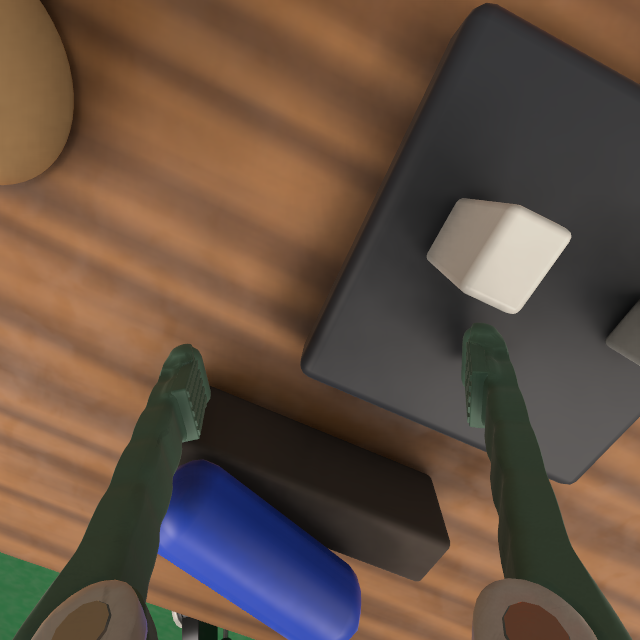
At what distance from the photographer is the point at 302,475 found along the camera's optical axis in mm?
199

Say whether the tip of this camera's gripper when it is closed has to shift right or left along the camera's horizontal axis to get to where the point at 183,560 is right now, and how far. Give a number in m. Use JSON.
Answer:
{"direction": "left", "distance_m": 0.066}

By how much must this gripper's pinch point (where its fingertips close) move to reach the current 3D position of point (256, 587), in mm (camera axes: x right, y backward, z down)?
(-34, 14, 102)

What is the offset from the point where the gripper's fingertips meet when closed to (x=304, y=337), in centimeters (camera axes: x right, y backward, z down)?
(-1.5, -4.4, -1.0)

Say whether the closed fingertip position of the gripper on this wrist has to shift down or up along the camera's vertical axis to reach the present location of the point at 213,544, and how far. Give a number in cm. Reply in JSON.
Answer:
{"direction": "down", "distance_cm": 7.8}

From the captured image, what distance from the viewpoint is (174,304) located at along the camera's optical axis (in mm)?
217

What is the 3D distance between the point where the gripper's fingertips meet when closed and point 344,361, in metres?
0.012

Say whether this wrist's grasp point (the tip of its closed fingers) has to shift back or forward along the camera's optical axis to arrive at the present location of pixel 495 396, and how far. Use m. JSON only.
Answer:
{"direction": "back", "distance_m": 0.058}

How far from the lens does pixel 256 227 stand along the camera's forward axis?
19.7 centimetres

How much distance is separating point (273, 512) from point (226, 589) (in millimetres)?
37

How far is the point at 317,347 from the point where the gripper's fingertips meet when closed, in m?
0.012

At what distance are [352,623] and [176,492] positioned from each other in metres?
0.112

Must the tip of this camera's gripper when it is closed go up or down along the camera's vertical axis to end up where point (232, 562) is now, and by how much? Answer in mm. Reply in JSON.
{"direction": "down", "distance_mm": 88}

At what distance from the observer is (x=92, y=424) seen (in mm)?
256

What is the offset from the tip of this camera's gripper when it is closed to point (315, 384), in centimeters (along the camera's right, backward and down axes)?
(-0.8, -5.6, 2.1)

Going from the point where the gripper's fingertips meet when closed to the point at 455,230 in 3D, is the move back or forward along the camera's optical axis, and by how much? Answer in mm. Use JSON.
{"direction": "back", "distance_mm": 38}

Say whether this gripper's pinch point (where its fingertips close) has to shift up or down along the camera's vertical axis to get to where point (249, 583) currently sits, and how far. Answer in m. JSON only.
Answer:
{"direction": "down", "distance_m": 0.100}

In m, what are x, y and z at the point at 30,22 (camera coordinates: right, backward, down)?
(-0.124, -0.151, -0.128)

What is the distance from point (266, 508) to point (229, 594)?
1.51 inches

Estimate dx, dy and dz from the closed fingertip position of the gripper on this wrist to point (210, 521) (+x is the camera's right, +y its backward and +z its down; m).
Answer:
(-0.054, 0.019, 0.069)
